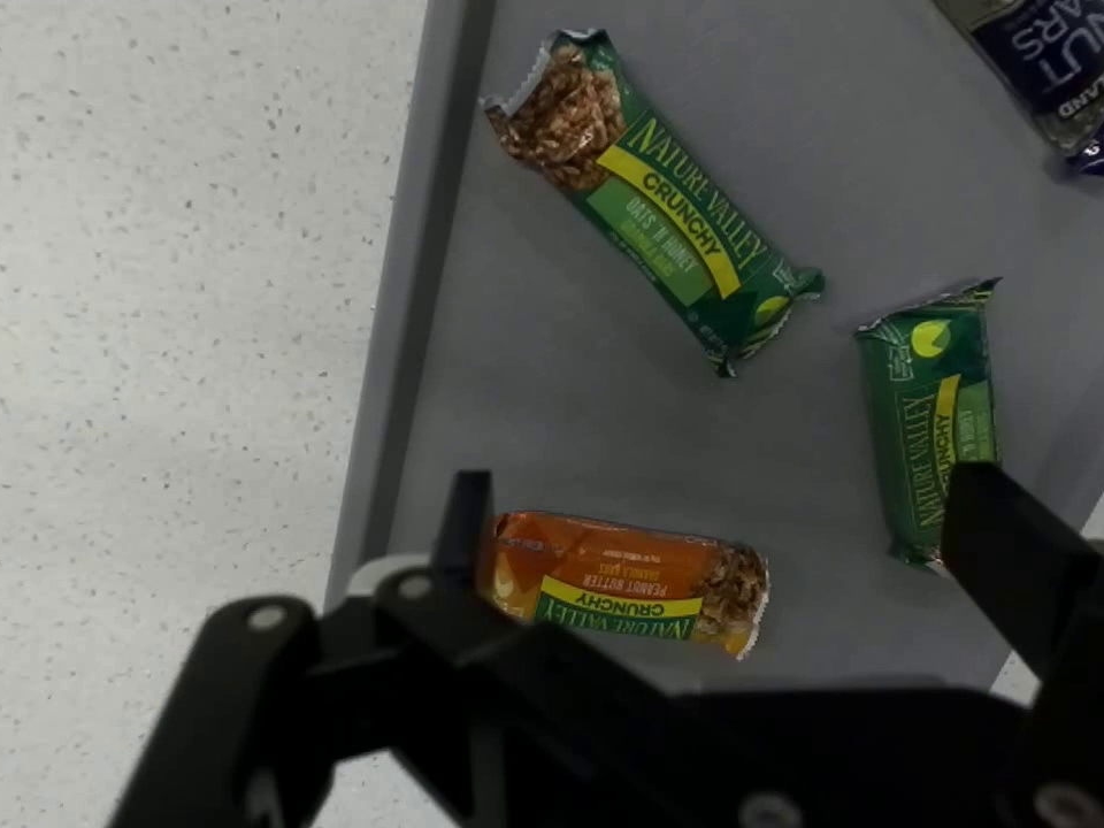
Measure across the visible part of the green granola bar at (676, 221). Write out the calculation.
Physical span ≈ 12.4 cm
Opposite edges: (534, 69), (777, 330)
Span in pixels = √((777 - 534)² + (330 - 69)²) = 357 px
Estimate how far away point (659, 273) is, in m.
0.28
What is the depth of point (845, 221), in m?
0.31
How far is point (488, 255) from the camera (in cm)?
30.1
